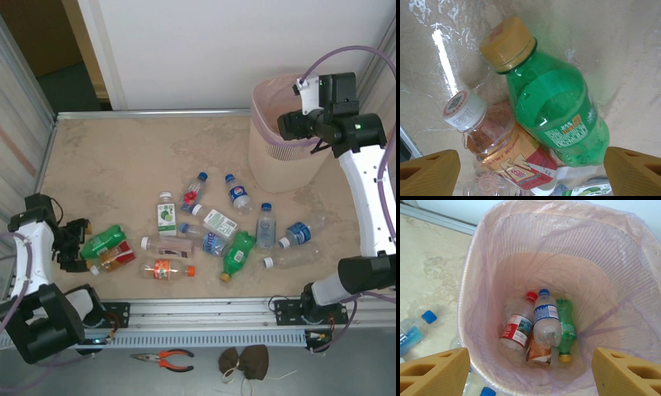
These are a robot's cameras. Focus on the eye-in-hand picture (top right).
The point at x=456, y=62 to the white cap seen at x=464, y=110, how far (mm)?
About 44mm.
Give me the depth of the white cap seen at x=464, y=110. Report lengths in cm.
Maybe 11cm.
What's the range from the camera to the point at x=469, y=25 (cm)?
11cm.
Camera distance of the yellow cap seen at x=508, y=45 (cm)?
The depth is 8cm.
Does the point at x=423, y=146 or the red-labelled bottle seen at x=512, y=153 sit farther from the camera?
The point at x=423, y=146 is deeper.
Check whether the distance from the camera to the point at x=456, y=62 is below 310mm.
yes
